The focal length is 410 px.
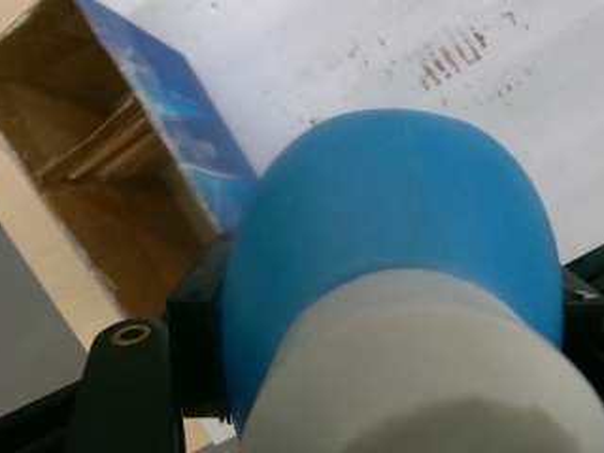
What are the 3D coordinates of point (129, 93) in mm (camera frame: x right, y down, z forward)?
(-184, -142, 446)

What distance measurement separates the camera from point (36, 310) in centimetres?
126.7

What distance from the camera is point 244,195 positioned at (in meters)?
0.358

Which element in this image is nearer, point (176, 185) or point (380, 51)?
point (380, 51)

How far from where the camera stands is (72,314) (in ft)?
1.701

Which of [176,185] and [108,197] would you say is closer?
[108,197]

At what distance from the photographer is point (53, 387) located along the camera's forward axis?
4.244ft

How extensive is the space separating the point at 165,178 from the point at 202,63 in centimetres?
12.6

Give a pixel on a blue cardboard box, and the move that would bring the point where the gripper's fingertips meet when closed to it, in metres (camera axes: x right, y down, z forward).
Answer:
[74,161], offset (-0.184, -0.056, 0.198)

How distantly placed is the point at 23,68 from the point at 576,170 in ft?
1.627

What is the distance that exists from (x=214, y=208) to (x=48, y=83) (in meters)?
0.206

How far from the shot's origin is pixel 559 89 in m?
0.380

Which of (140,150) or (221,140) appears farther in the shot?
(221,140)

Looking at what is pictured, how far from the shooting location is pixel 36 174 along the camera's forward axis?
0.301 metres

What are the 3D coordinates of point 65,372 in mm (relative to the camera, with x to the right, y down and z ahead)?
(-719, 445, 1279)

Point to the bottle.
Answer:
(397,227)

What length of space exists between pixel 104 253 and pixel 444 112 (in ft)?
1.084

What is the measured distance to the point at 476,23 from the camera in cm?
38.4

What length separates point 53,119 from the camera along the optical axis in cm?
35.2
